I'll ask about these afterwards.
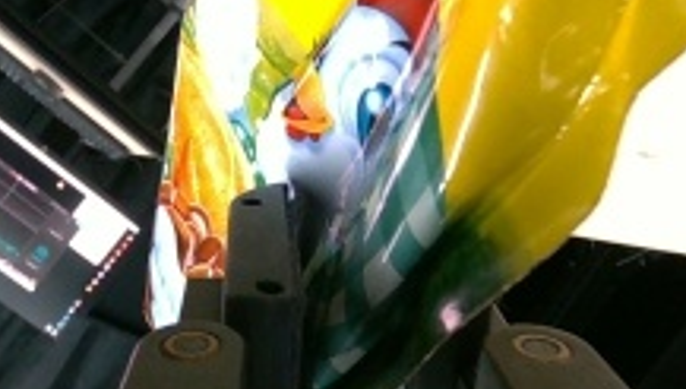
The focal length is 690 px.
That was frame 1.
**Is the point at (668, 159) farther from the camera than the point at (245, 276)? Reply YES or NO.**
YES.

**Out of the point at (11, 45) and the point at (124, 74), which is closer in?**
point at (11, 45)

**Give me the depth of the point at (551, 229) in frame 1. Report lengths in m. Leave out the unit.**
0.072

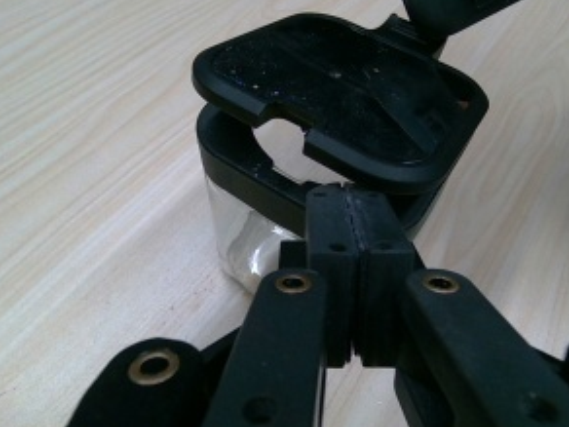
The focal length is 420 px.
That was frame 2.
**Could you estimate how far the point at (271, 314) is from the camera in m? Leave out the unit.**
0.067

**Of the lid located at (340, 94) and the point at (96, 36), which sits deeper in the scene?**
point at (96, 36)

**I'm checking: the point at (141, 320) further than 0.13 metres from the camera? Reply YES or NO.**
YES.

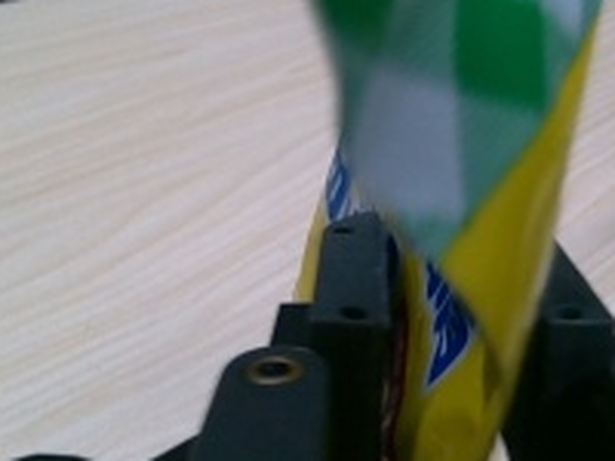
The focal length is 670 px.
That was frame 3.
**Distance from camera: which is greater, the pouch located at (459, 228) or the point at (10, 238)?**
point at (10, 238)

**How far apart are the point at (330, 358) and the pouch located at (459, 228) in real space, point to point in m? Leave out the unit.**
0.022

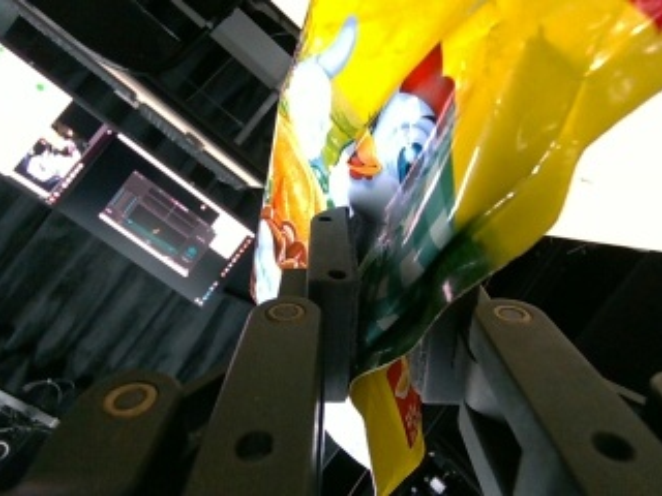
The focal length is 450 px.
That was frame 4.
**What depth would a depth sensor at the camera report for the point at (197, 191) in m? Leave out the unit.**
1.816

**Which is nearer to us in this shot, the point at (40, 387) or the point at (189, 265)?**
point at (189, 265)

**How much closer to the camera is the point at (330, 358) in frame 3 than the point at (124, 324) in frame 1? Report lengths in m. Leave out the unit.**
1.828

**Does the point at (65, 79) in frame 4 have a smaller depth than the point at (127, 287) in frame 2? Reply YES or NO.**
NO.

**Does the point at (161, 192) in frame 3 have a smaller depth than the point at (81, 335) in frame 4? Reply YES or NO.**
YES.

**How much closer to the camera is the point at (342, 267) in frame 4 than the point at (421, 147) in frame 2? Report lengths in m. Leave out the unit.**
0.030

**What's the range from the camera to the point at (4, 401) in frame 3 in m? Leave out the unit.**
0.235

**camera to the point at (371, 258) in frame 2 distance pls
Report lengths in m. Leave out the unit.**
0.079

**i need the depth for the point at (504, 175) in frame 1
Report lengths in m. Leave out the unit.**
0.073

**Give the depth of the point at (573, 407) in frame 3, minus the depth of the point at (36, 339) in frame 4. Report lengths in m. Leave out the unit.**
-2.229

